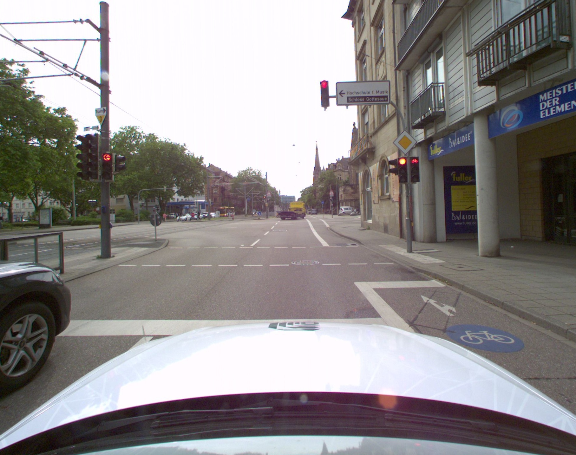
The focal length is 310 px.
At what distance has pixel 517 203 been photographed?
12.0 m

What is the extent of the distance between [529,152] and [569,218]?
2.70 metres

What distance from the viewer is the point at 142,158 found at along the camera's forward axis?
221ft

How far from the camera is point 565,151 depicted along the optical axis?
32.2 ft

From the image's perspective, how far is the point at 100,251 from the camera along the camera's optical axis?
37.1ft

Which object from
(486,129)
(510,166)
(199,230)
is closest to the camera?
(486,129)

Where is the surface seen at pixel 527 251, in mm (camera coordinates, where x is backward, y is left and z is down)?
(-8912, -6903, 669)

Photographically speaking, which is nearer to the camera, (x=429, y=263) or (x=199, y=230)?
(x=429, y=263)

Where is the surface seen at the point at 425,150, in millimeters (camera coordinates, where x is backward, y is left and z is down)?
(-11883, -5399, -2985)

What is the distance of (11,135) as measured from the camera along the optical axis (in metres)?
28.0

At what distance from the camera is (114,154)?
9.48m

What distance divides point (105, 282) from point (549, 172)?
560 inches

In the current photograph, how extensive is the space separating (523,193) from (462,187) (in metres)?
2.22

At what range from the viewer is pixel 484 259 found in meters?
7.91

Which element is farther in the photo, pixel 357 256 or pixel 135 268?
pixel 357 256

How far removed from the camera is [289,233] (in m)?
20.1

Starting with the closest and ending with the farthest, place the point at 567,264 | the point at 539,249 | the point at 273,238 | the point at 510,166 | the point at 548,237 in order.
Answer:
the point at 567,264 → the point at 539,249 → the point at 548,237 → the point at 510,166 → the point at 273,238

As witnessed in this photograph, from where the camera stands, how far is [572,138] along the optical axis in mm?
9539

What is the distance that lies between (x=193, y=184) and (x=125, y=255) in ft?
222

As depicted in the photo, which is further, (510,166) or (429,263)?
(510,166)

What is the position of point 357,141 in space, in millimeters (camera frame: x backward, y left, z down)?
(-19563, -4500, -5501)

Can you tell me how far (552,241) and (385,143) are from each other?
25.4ft

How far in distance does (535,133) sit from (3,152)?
127 ft
